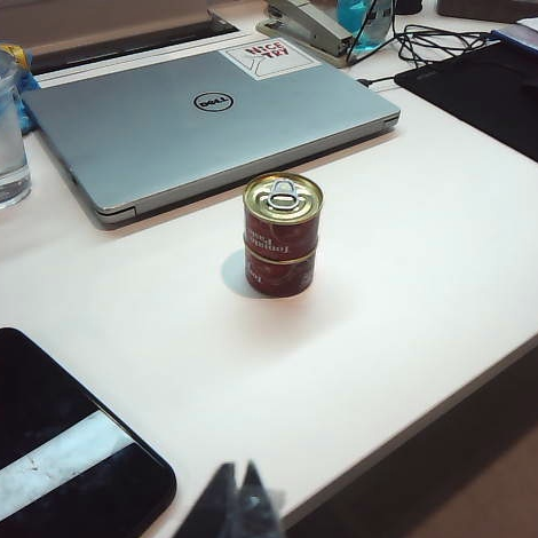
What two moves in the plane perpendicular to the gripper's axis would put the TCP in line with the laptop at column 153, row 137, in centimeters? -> left by 12.1, down by 4.3
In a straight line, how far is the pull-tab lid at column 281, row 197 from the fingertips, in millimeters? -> 270
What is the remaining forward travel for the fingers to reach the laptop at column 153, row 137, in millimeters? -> 421
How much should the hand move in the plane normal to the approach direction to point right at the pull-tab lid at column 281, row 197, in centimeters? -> right by 0.1, down by 4.4
